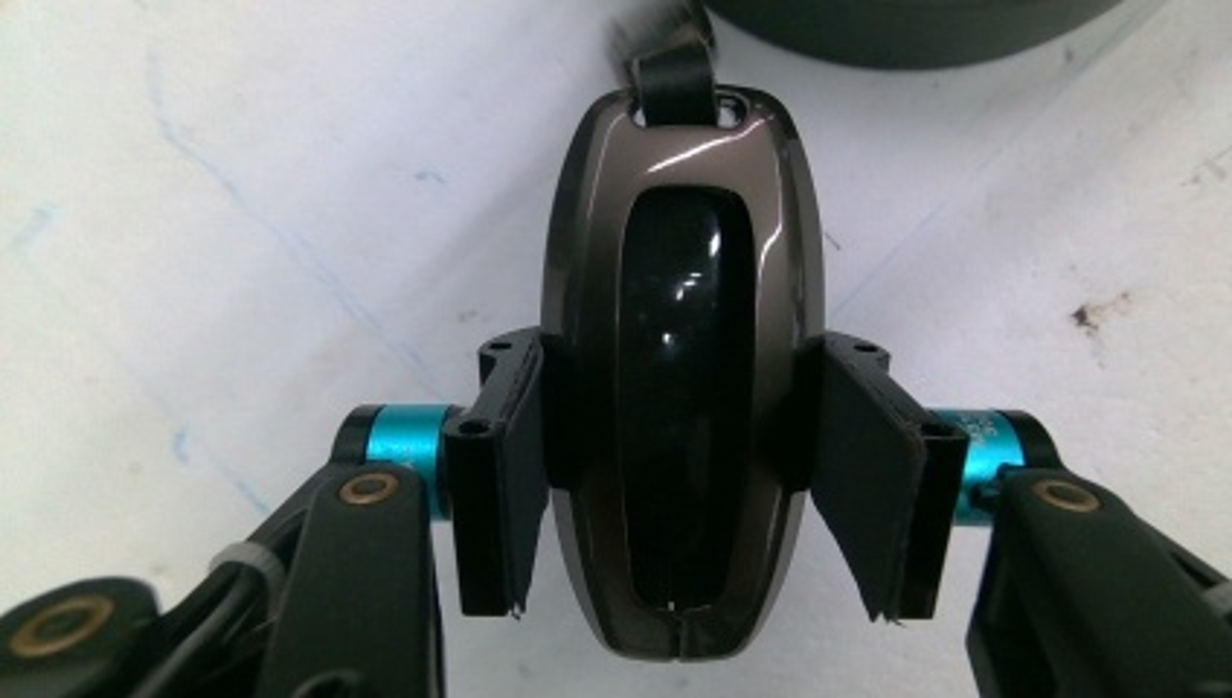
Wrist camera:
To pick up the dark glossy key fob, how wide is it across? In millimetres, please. Approx. 32 mm
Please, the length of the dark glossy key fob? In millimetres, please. Approx. 71 mm
